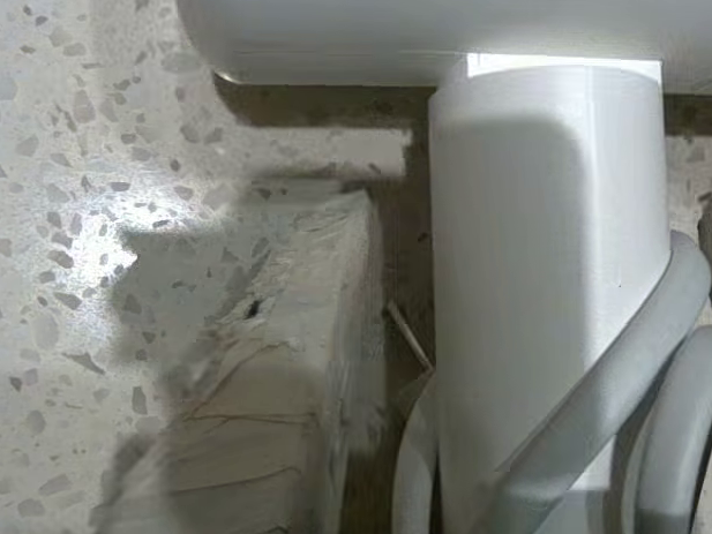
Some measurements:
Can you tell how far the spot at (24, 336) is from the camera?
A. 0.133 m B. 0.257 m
A
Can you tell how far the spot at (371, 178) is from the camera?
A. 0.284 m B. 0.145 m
B
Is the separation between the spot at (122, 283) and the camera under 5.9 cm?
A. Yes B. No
B
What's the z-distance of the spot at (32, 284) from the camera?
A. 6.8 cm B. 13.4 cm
B
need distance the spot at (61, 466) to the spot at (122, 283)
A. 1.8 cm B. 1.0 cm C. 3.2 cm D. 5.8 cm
C
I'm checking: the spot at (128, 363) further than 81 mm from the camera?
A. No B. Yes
B
